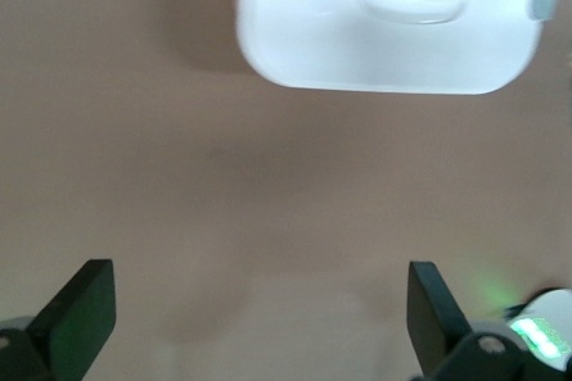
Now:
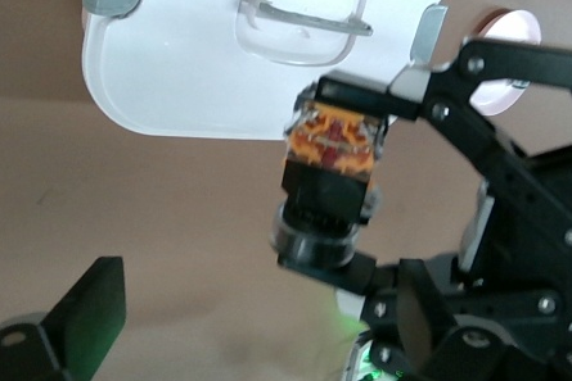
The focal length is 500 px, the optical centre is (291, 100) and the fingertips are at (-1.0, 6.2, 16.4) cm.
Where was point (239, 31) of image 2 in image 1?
out of view
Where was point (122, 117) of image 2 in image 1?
[273, 73]
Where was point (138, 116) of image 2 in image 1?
[284, 70]
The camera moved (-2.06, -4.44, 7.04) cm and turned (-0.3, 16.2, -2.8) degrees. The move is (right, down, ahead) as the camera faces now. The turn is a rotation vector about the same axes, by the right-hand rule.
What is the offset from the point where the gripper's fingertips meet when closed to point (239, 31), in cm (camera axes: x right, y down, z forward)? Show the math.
Match in image 1: out of view, so can't triangulate
Depth by eye: about 38.9 cm
Right of the camera = (x - centre x) * depth / focal length = (239 - 291) * 38.9 / 500 = -4.0 cm
Down from the camera = (y - centre y) * depth / focal length = (31 - 100) * 38.9 / 500 = -5.4 cm
From the fingertips = (right, down, depth) - fingertips = (-4.0, -5.4, 38.9) - (-1.0, 6.2, 16.4) = (-3.0, -11.6, 22.5) cm
Would closing now pinch that exact spot? no
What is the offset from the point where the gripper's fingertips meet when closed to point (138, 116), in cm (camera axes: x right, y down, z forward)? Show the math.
Match in image 1: (284, 70)
Lens distortion: small
With the camera's turn undone = (284, 70) rotated by (0.3, -16.2, 2.8) degrees = (140, 62)
Shift in y = 62 - 116 = -54 px
Pixels from centre = 62 - 100 = -38 px
Depth = (focal length * move down - pixels from centre * move ahead) / shift = (500 * (-4.44) - (-38) * 7.04) / (-54) = (-2220 - (-267.52)) / (-54) = -1952.48 / (-54) = 36.2 cm
Right of the camera = (x - centre x) * depth / focal length = (138 - 291) * 36.2 / 500 = -11.1 cm
Down from the camera = (y - centre y) * depth / focal length = (116 - 100) * 36.2 / 500 = 1.2 cm
From the fingertips = (right, down, depth) - fingertips = (-11.1, 1.2, 36.2) - (-1.0, 6.2, 16.4) = (-10.1, -5.0, 19.8) cm
Would closing now pinch that exact spot? no
